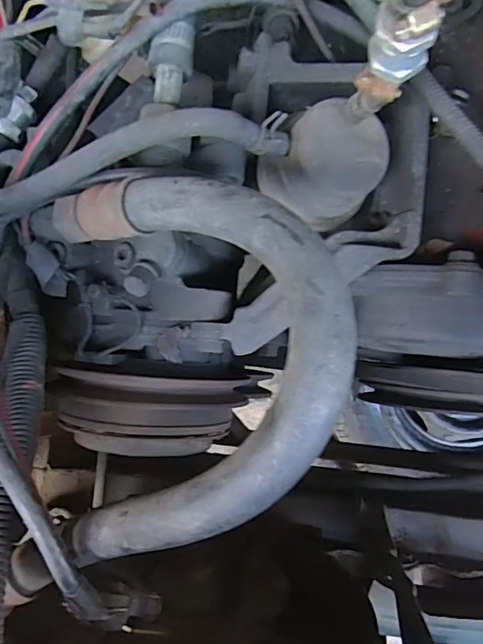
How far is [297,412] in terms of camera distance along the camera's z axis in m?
0.157

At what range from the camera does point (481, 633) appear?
0.495 m

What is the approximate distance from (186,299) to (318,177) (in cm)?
9.6

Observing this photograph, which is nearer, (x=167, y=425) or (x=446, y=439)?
(x=167, y=425)

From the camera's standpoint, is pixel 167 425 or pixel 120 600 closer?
pixel 120 600

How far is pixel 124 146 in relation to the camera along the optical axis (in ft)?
0.758

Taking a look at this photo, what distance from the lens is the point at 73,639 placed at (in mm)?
238

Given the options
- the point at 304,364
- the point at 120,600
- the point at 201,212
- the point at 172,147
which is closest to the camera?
the point at 304,364

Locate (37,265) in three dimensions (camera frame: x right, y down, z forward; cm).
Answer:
(-11.4, -3.1, 27.8)

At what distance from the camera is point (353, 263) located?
0.862 ft

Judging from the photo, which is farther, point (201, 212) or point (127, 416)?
point (127, 416)

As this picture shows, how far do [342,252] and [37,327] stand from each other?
182 millimetres

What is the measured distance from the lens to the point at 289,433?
0.518 feet

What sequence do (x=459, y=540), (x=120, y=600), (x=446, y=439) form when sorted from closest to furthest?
(x=120, y=600)
(x=459, y=540)
(x=446, y=439)

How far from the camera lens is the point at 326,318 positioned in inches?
6.29

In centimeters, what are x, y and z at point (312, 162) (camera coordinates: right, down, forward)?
(3.6, -8.0, 24.9)

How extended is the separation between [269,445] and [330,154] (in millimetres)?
156

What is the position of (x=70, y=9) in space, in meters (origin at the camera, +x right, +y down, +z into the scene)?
(-0.081, -0.149, 0.240)

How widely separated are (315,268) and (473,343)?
0.142 m

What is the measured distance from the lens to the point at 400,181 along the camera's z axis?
28.3cm

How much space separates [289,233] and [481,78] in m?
0.195

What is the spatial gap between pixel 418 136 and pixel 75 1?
18.5cm

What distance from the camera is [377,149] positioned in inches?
10.21
